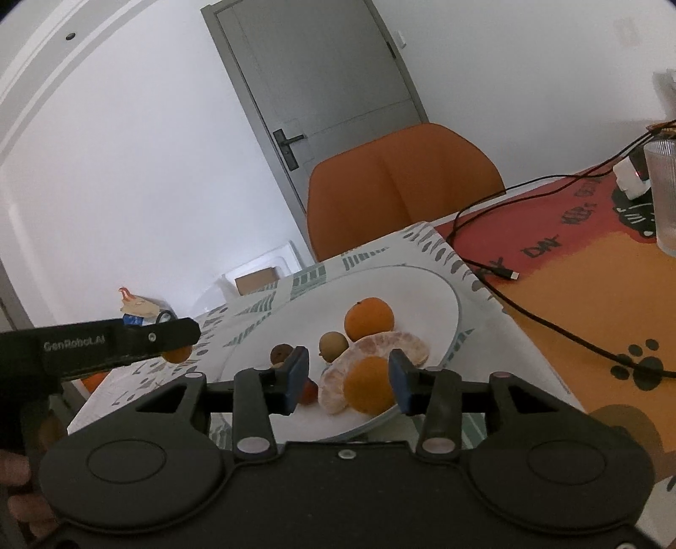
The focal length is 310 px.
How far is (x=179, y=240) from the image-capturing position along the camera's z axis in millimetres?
1710

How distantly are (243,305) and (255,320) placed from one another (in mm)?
94

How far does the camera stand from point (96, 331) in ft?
0.372

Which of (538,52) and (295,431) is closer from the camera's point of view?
(295,431)

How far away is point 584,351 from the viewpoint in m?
0.165

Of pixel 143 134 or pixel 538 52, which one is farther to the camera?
pixel 143 134

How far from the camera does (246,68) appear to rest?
136.8cm

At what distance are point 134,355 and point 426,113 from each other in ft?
5.796

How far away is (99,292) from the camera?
1775mm

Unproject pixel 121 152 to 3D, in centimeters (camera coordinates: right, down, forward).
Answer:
(-139.5, -79.1, 146.3)

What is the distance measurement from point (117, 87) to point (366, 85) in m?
1.558

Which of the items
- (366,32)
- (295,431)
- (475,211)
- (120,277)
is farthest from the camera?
(120,277)

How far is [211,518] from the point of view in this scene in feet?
0.116

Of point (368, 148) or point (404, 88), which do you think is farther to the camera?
point (404, 88)

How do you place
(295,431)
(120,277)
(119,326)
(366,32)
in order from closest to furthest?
(119,326) → (295,431) → (366,32) → (120,277)

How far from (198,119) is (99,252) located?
1.150 m

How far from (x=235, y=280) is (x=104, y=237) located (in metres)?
1.022

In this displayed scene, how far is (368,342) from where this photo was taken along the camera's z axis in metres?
0.239

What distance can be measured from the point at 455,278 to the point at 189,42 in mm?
1966

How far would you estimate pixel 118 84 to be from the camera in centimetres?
128.9

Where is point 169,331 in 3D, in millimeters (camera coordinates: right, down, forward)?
(-101, 29, 158)

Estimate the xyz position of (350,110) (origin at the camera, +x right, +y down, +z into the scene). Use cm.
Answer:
(1.7, -90.4, 150.7)

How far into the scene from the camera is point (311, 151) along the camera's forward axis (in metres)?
1.577
